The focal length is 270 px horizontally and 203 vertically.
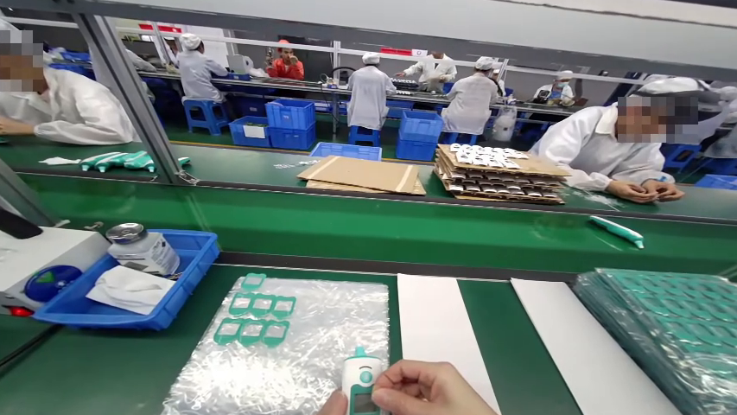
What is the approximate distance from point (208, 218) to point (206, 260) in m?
0.486

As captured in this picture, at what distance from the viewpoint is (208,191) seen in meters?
0.802

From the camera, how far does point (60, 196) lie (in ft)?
3.676

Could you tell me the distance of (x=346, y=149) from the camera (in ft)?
5.904

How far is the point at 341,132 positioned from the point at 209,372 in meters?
4.061

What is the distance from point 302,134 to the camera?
3.234 meters

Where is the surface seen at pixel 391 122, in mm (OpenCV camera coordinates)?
(300, -1428, 3530)

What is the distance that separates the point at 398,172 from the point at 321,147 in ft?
3.428

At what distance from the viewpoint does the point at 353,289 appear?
1.393 ft

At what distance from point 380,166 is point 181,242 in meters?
0.710

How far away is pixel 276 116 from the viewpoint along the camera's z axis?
9.380ft

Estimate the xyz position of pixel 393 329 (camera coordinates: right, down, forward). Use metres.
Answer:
(0.038, 0.239, 0.381)

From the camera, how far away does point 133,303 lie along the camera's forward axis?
38.1cm

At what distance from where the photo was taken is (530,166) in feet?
2.733

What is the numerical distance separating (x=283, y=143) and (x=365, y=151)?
1847 mm

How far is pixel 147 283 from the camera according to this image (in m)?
0.406

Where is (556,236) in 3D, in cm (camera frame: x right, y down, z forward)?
(85.5, 17.5, 119.4)
